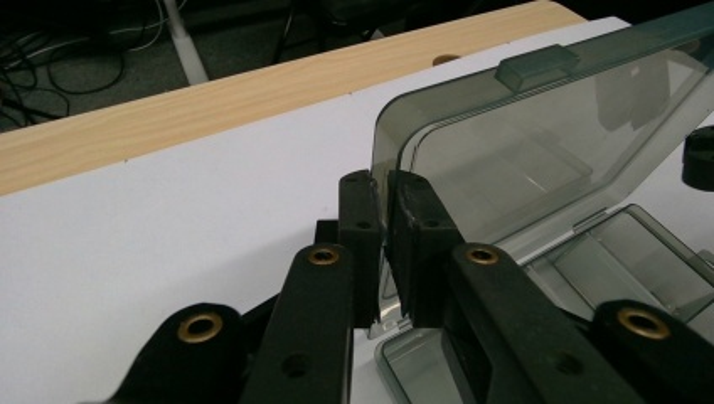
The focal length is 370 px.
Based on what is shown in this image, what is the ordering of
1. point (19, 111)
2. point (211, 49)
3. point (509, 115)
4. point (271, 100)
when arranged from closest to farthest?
point (509, 115)
point (271, 100)
point (19, 111)
point (211, 49)

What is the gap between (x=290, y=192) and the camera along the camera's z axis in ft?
0.903

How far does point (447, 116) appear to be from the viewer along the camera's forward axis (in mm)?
90

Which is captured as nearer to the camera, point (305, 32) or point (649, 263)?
point (649, 263)

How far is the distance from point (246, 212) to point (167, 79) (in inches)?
51.97

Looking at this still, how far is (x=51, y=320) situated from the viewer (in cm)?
21.1

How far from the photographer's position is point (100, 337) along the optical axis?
0.207m

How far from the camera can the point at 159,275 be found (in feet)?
0.758

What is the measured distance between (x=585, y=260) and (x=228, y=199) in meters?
0.244

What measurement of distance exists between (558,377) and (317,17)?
40.24 inches

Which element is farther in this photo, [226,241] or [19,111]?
[19,111]

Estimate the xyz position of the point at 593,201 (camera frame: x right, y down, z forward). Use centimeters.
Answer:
(15.3, -0.1, 23.4)

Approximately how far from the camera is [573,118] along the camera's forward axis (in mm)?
162

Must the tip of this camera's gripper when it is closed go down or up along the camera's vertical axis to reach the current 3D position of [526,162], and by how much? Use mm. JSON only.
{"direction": "up", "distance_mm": 20}

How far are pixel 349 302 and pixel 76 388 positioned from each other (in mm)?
212

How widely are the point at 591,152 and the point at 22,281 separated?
1.113 feet

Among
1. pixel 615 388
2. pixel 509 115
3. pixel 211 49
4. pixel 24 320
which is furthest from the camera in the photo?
pixel 211 49

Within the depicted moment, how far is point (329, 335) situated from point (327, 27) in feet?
3.247

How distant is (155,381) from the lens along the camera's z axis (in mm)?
50

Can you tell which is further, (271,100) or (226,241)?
(271,100)

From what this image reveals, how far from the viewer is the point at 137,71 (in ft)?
4.427

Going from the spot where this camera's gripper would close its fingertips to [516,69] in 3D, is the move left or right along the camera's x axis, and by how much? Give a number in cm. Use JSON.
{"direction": "right", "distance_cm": 3.3}

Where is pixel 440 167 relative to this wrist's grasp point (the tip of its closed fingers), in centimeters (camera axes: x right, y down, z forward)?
(1.8, -1.4, 1.1)

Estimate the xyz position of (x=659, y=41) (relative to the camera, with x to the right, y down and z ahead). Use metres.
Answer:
(0.099, -0.053, 0.119)

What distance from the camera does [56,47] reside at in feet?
4.573

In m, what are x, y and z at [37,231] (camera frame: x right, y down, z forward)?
(-0.214, 0.020, 0.244)

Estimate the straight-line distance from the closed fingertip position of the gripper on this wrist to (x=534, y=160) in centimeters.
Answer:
9.5
